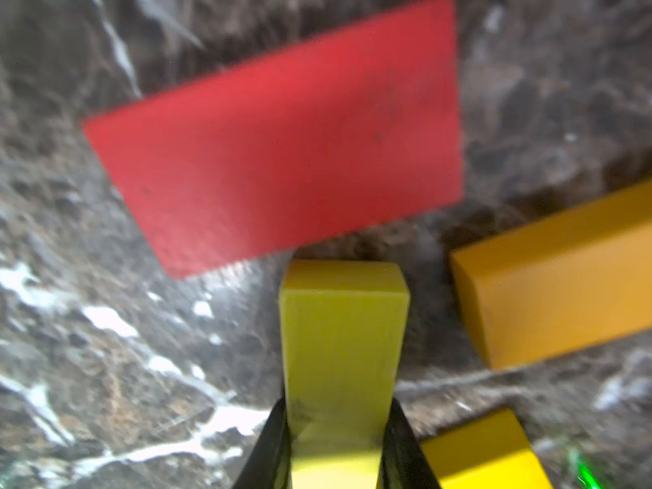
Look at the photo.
From the viewpoint of this photo, the pale yellow block at [342, 339] is 2.6 inches away.
The distance between the lens and the orange-yellow block at [594, 270] is 2.2 inches.
Measured in 3D, the distance from the pale yellow block at [342, 339] to the spot at [485, 322] is 1.3 inches.
The depth of the spot at [169, 56] is 2.1 inches.
From the lens, the spot at [639, 362] is about 3.5 inches away.
Seen from the camera, the spot at [95, 383] lies at a depth of 3.7 inches.
The spot at [107, 393] has a depth from the camera of 3.8 inches.
